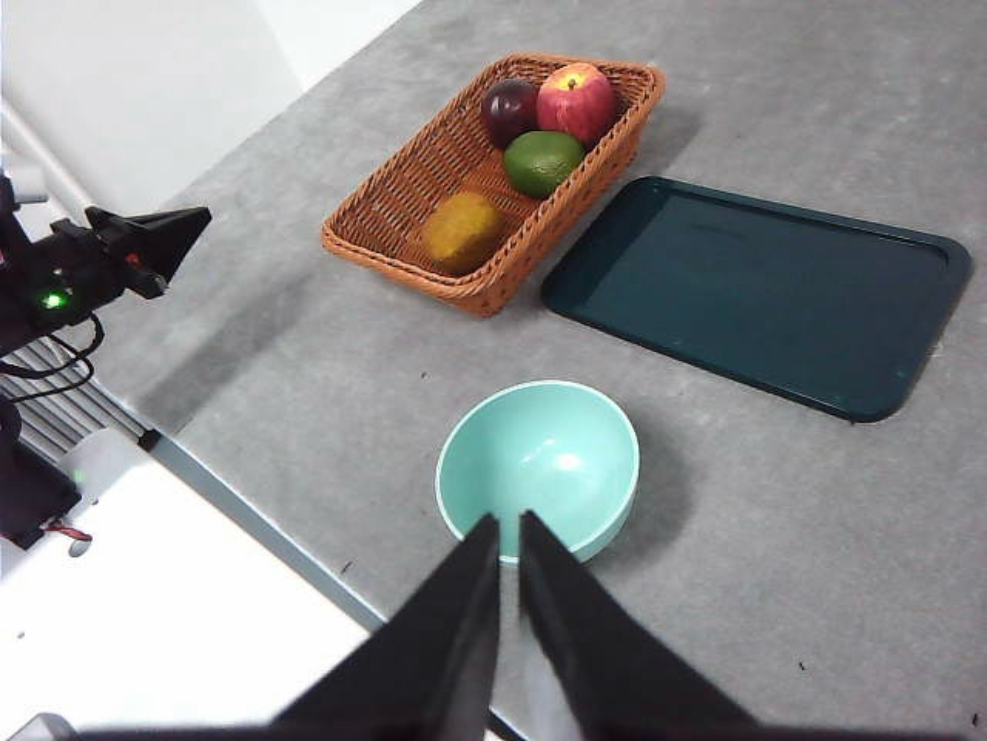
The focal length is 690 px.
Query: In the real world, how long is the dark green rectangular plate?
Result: About 27.4 centimetres.
